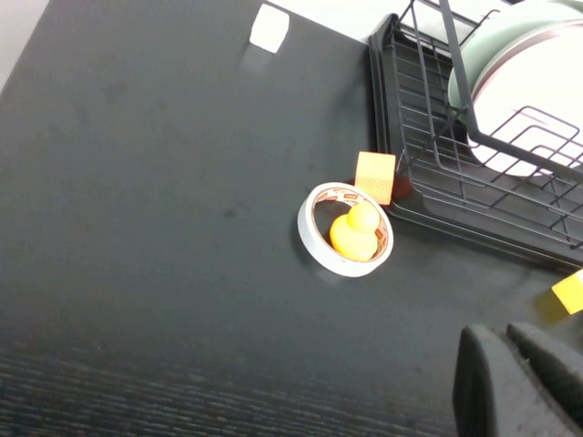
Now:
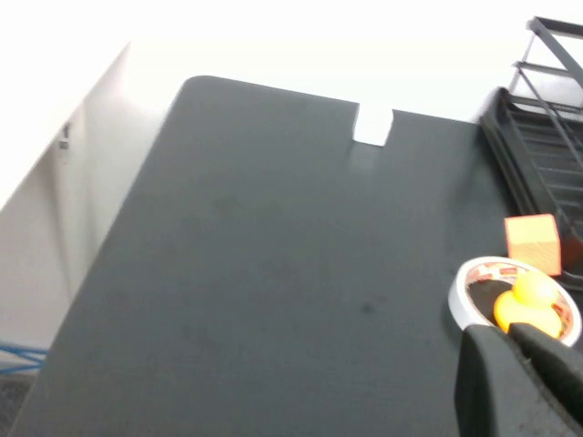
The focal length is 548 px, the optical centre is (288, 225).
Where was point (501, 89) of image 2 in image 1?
[393, 16]
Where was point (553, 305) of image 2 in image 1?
[376, 230]
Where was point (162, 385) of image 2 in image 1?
[42, 262]
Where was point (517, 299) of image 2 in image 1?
[349, 224]
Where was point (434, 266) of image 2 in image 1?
[294, 182]
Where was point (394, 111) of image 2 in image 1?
[292, 18]
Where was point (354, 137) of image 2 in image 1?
[250, 39]
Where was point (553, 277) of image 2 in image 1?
[383, 206]
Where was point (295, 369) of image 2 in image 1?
[161, 260]
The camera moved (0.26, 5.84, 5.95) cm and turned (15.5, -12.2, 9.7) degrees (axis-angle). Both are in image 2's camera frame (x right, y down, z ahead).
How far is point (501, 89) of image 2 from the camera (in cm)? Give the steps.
Same point in image 1: (393, 16)
Lens distortion: small
Without the rotation = (393, 16) rotated by (-15.5, 12.2, -9.7) degrees = (484, 142)
Parallax in y = 142 - 89 = 53 px
Pixels from centre = 142 - 225 = -83 px
Depth = (focal length * move down - pixels from centre * move ahead) / parallax = (548 * 5.84 - (-83) * 5.95) / 53 = (3200.32 - (-493.85)) / 53 = 3694.17 / 53 = 69.7 cm
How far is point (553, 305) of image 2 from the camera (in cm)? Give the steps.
Same point in image 1: (376, 230)
Lens distortion: small
Without the rotation = (376, 230) rotated by (-15.5, 12.2, -9.7) degrees = (521, 360)
Parallax in y = 360 - 305 = 55 px
Pixels from centre = 360 - 225 = 135 px
Depth = (focal length * move down - pixels from centre * move ahead) / parallax = (548 * 5.84 - 135 * 5.95) / 55 = (3200.32 - 803.25) / 55 = 2397.07 / 55 = 43.6 cm
